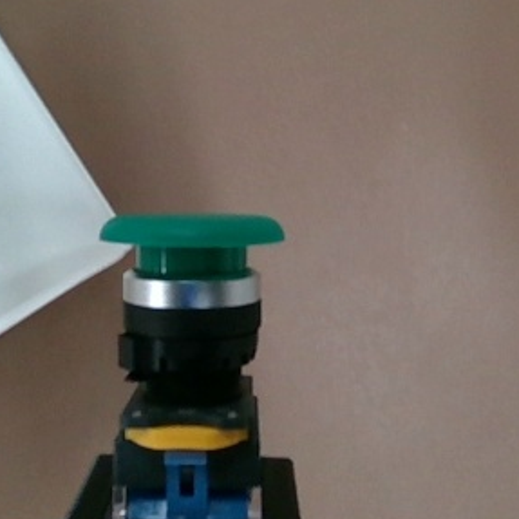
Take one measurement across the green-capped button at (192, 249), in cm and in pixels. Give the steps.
Physical span ≈ 1.3 cm
Edges: (192, 216), (193, 277)
Apparent span = sqrt((193 - 192)^2 + (277 - 216)^2) = 61 px
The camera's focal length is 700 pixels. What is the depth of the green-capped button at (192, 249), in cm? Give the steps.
Depth = focal length * physical span / apparent span = 700 * 1.3 / 61 = 14.9 cm
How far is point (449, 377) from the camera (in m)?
0.467
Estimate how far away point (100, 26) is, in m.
0.470
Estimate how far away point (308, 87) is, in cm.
46.7
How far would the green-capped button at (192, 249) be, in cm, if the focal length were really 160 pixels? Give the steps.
Depth = focal length * physical span / apparent span = 160 * 1.3 / 61 = 3.4 cm
